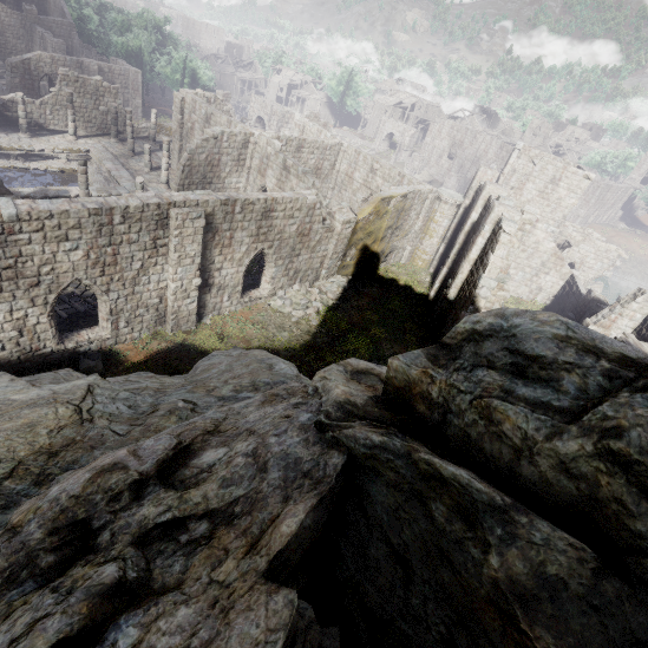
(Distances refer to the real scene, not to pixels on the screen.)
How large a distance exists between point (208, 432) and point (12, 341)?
14.6 metres

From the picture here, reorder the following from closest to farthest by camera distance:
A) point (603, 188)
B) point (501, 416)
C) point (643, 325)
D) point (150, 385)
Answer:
point (501, 416) < point (150, 385) < point (643, 325) < point (603, 188)

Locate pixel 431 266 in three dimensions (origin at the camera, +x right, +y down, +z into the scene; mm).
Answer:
(8773, -4798, 30454)

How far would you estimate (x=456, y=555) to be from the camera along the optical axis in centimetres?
218

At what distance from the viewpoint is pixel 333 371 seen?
147 inches

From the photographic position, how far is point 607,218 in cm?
6157

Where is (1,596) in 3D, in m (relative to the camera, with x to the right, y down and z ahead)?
(-1.59, 1.34, 1.97)

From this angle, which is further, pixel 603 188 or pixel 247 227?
pixel 603 188

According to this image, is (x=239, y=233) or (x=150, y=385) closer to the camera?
(x=150, y=385)

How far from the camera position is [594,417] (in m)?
2.04

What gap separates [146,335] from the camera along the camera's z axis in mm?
17261

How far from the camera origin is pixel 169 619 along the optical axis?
1.81 meters

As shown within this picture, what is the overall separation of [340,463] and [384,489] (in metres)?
0.33

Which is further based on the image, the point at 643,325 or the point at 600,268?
the point at 600,268

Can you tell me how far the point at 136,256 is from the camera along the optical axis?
48.5 feet

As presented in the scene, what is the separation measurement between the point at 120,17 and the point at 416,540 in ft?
266

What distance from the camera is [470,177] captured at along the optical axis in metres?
63.2

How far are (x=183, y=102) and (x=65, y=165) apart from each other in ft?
34.8

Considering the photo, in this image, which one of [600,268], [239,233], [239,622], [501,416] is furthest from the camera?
[600,268]

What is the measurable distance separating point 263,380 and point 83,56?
6961cm

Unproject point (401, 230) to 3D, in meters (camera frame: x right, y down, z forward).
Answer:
(5.87, -7.09, 27.99)

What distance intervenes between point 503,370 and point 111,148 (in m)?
41.2

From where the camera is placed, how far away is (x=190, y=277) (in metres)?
16.8
